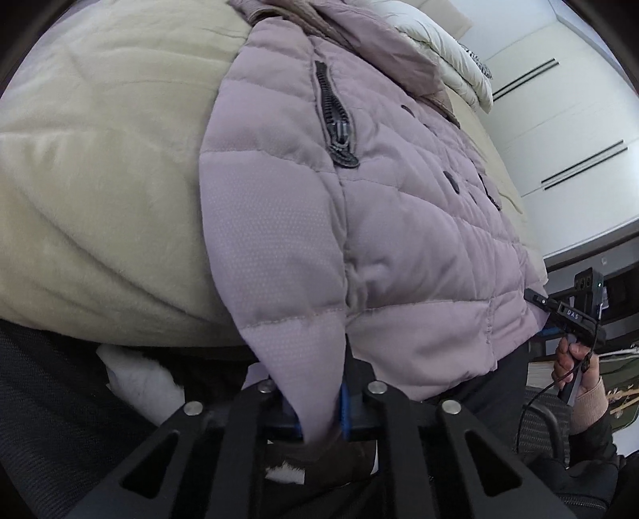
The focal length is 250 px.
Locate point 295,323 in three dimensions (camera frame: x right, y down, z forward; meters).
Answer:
(-0.009, 0.016, 0.084)

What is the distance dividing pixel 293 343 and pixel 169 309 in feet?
0.196

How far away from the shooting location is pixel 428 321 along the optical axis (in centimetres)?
14.8

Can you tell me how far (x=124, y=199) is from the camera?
7.7 centimetres

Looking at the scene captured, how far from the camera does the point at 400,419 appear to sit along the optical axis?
2.37 inches

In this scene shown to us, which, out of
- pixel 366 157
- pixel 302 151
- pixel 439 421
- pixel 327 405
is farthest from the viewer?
pixel 366 157

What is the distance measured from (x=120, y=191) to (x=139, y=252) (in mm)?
31

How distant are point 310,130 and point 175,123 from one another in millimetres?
76

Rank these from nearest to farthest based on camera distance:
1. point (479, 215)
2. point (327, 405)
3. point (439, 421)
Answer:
1. point (439, 421)
2. point (327, 405)
3. point (479, 215)

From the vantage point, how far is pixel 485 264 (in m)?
0.193

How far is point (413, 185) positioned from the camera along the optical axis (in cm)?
15.0

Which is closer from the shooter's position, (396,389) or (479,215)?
(396,389)

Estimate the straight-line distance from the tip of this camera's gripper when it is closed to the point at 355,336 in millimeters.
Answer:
20

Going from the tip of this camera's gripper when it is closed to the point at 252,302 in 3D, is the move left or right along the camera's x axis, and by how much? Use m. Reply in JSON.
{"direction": "left", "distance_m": 0.022}

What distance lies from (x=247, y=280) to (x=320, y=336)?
33mm

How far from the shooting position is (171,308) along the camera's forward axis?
94mm

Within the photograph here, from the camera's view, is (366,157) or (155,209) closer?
(155,209)

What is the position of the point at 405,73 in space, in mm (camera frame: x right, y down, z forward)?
(120, -286, 241)

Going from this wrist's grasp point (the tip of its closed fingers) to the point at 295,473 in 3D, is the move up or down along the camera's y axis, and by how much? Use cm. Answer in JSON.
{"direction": "down", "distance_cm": 11.1}

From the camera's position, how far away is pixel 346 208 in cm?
11.9

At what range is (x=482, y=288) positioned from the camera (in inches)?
7.40

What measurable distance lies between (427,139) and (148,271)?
25.6 cm

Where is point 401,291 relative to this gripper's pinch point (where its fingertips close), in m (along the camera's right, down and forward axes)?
(0.047, -0.026, 0.005)

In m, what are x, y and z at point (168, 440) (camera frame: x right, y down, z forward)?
(-0.044, 0.047, 0.049)

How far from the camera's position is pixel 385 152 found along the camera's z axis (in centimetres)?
14.6

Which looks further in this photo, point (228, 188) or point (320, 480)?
point (320, 480)

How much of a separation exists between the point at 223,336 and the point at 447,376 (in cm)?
15.4
